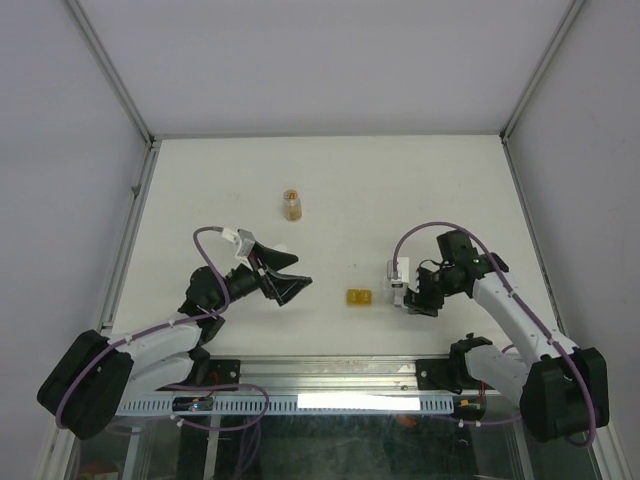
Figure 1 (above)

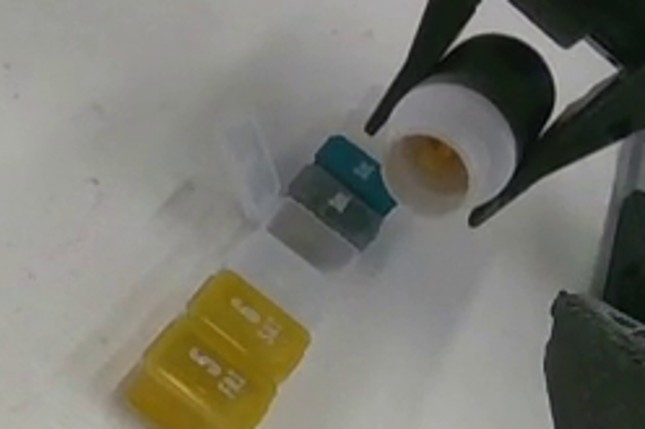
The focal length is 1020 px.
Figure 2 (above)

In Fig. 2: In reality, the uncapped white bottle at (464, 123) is 4.7 cm wide.
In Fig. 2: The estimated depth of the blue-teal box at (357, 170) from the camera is 43.4 cm.
